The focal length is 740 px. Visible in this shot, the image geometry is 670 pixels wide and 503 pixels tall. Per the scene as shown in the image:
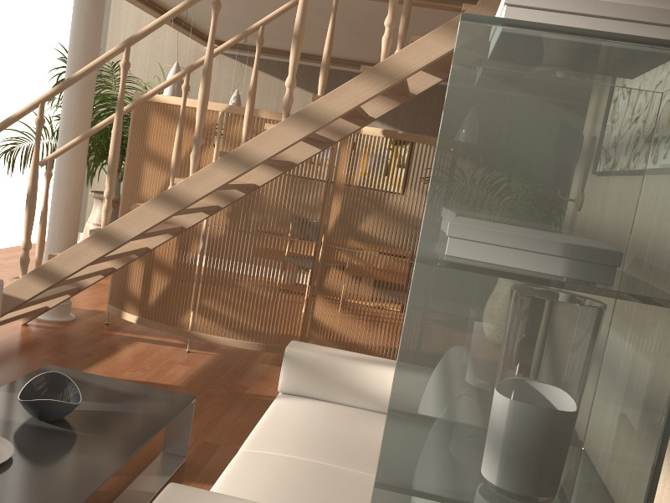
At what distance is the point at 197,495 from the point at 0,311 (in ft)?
7.52

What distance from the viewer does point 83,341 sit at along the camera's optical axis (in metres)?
4.74

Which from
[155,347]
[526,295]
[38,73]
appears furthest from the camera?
[38,73]

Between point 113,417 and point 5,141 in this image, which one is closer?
point 113,417

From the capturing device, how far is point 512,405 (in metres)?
0.99

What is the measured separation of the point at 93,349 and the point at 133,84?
4.53 metres

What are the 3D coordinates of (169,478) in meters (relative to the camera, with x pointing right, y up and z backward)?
(-0.68, -0.93, -3.01)

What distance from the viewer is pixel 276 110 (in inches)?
320

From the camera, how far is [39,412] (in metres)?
2.56

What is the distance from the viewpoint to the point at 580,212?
3.12ft

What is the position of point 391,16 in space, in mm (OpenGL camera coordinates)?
(262, 1086, -3465)

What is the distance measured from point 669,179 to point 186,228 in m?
3.94

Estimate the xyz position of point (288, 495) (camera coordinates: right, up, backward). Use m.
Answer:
(-0.14, -0.73, -2.19)

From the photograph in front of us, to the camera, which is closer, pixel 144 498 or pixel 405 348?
pixel 405 348

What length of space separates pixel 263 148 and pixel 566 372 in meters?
2.77

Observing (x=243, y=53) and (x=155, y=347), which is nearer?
(x=155, y=347)

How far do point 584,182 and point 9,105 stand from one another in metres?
7.23

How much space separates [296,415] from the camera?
290 cm

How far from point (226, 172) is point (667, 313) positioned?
113 inches

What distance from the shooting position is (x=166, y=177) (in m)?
4.87

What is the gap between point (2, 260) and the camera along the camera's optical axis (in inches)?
268

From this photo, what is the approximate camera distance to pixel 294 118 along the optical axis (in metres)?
3.56

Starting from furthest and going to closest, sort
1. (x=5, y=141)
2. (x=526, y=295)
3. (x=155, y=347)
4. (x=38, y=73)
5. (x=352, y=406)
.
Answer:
(x=38, y=73), (x=5, y=141), (x=155, y=347), (x=352, y=406), (x=526, y=295)
